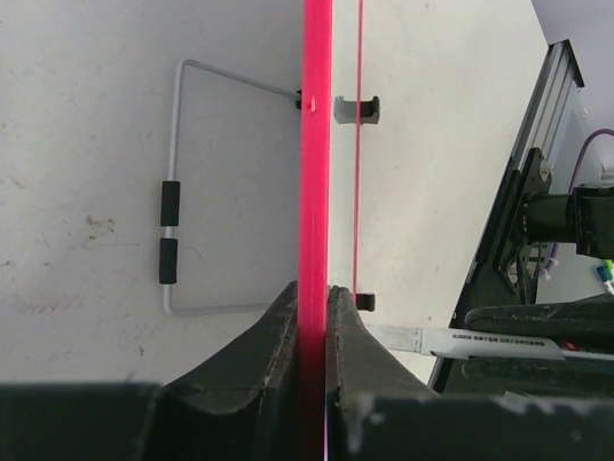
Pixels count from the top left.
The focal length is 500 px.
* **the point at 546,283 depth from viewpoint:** 70.5 cm
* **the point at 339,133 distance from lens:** 40.1 cm
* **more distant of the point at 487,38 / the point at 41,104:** The point at 487,38
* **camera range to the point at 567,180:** 75.8 cm
